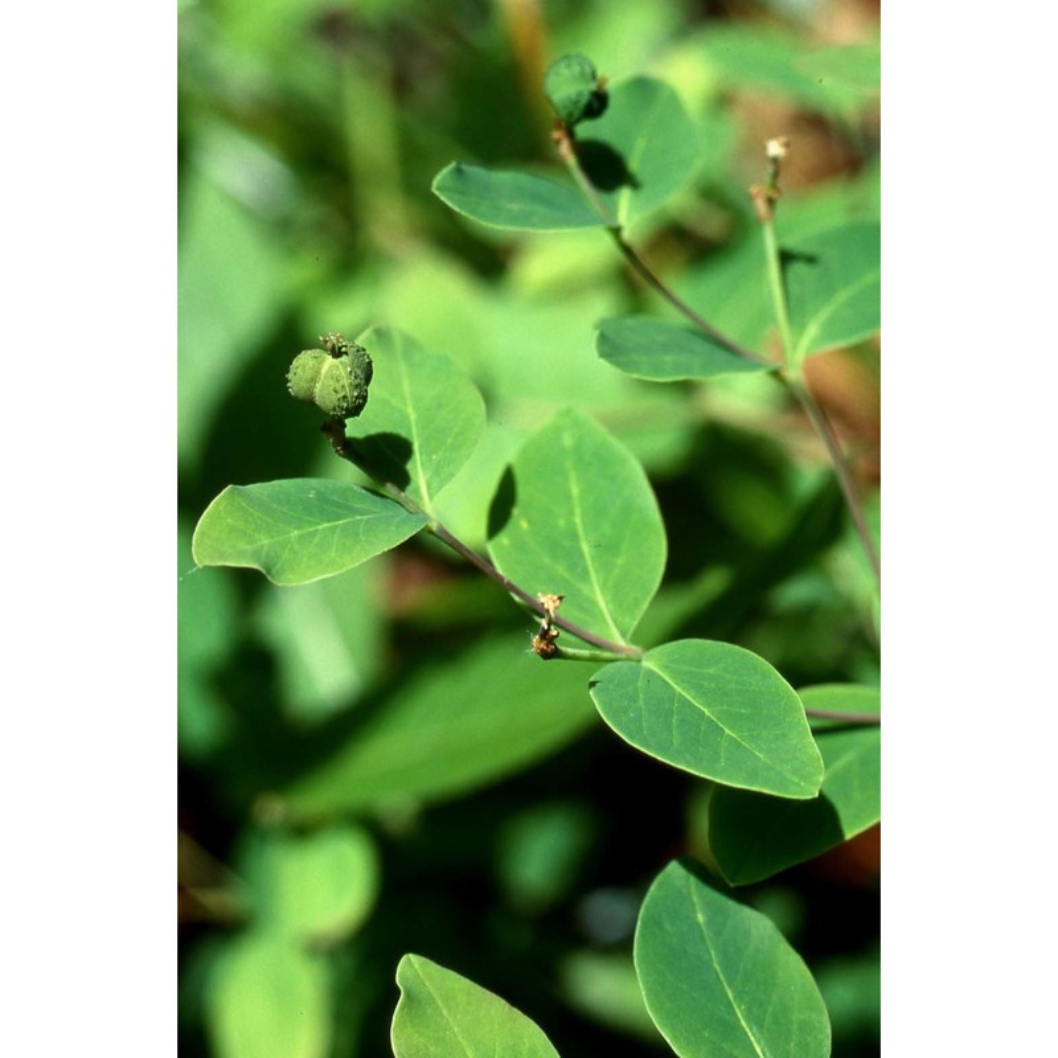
(1) Actual length of the thin twig at (474,556), please.
Solution: approx. 1.8 cm
(2) how far is it the green fruit capsule at (332,377) to the plant stem at (722,340)
Solution: approx. 3.1 cm
